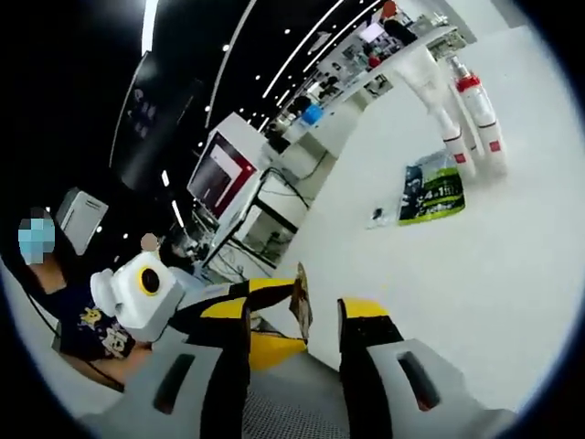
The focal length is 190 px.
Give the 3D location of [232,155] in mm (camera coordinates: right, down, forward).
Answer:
(-224, -219, 654)

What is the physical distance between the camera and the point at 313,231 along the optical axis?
50.6 cm

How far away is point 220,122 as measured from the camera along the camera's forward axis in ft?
14.051

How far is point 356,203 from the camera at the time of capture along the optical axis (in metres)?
0.424

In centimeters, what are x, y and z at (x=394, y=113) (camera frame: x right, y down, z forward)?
(37.8, -38.7, 58.4)

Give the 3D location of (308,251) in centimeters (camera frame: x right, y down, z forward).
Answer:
(3.4, 8.5, 45.7)

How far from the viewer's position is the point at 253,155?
431.0 centimetres

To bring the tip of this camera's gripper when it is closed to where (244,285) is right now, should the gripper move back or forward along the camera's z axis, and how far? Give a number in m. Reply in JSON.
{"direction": "forward", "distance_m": 0.049}

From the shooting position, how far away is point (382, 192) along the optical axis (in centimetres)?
36.6

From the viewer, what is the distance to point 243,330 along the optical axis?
7.3cm

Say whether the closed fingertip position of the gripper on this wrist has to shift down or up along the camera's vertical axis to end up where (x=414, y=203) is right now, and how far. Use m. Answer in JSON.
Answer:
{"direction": "up", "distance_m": 0.076}

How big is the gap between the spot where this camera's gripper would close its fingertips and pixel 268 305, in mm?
62

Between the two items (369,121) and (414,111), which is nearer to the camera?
(414,111)

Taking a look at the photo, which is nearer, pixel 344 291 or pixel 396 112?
pixel 344 291

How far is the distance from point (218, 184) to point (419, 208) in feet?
2.310

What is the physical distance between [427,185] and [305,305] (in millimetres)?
276

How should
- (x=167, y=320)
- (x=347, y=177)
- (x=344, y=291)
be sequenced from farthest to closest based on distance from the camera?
(x=347, y=177), (x=344, y=291), (x=167, y=320)

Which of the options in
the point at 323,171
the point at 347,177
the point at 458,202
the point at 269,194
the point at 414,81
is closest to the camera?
the point at 414,81

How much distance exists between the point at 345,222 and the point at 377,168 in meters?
0.168

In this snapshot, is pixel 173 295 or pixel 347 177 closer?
pixel 173 295

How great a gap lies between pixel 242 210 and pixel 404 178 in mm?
402

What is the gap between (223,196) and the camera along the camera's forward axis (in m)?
0.760

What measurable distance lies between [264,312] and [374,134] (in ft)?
2.159

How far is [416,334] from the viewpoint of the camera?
14.4 cm

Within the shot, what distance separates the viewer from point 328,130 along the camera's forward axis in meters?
2.761

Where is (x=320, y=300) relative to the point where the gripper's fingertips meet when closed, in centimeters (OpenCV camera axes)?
(3.3, 8.9, 18.1)

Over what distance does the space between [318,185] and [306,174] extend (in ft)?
2.767
